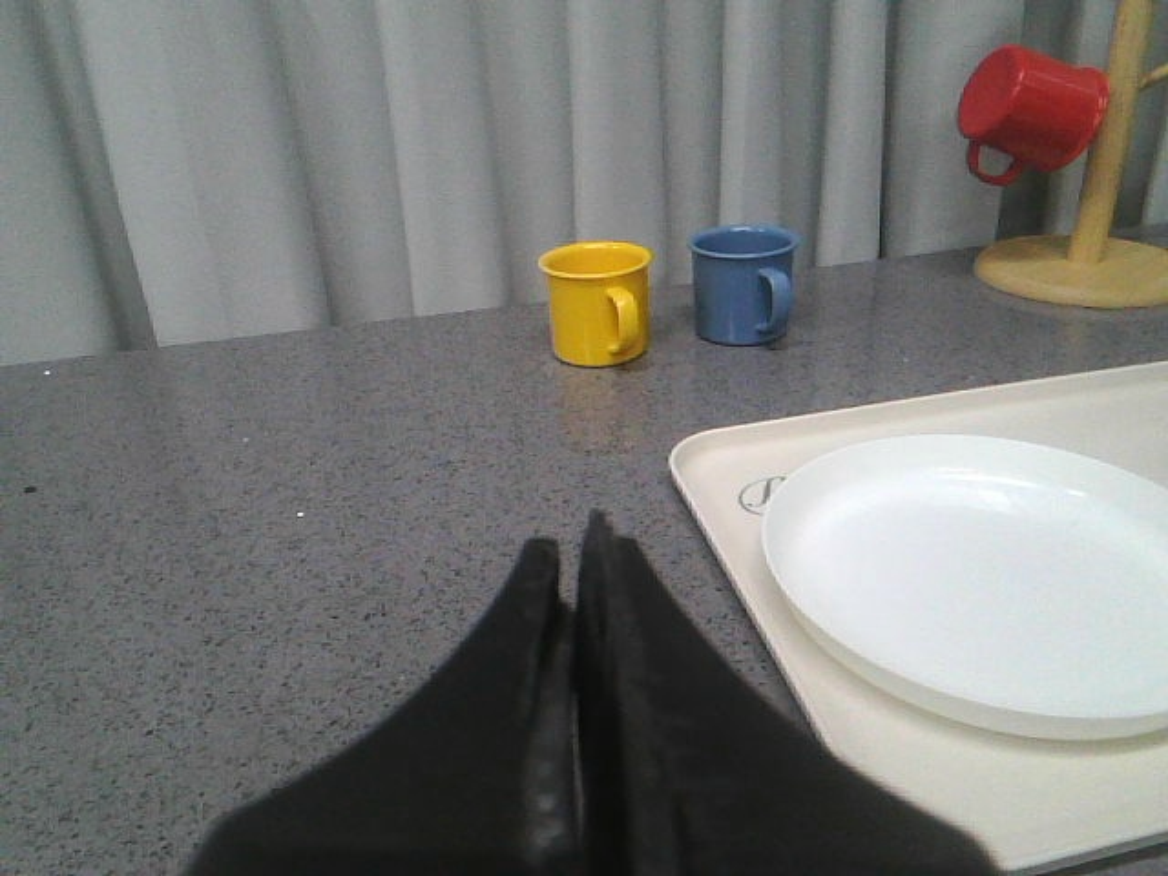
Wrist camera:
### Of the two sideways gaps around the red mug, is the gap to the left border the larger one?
yes

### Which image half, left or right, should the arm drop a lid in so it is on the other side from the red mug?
left

